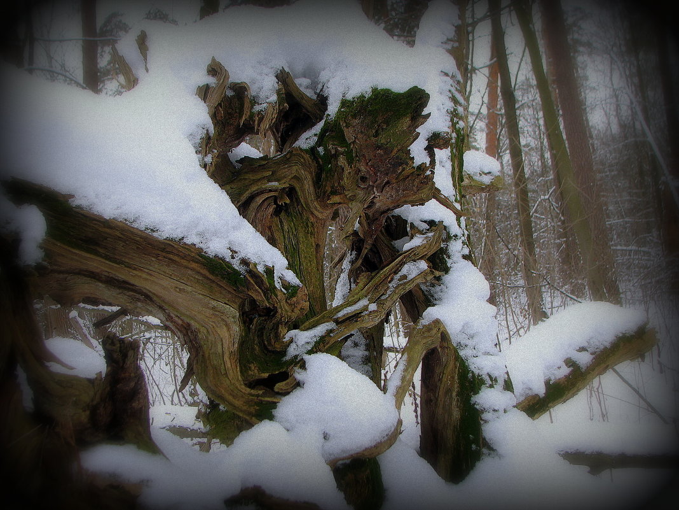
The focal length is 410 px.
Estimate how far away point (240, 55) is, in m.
1.342
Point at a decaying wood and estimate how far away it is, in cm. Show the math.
Location: (165, 292)
Edges: (8, 186), (281, 356)
Span in the image = sqrt((281 - 8)**2 + (356 - 186)**2) = 322 px
Physical span ~ 84.9 cm
Distance from the camera = focal length * physical span / span in the image = 410 * 84.9 / 322 = 108.1 cm
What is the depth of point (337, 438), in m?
1.059
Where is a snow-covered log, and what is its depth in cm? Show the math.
Location: (573, 352)
Edges: (512, 385), (644, 316)
Span in the image = sqrt((644 - 512)**2 + (385 - 316)**2) = 149 px
Physical span ~ 58.3 cm
Distance from the camera = focal length * physical span / span in the image = 410 * 58.3 / 149 = 160.4 cm
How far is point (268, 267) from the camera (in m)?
1.128
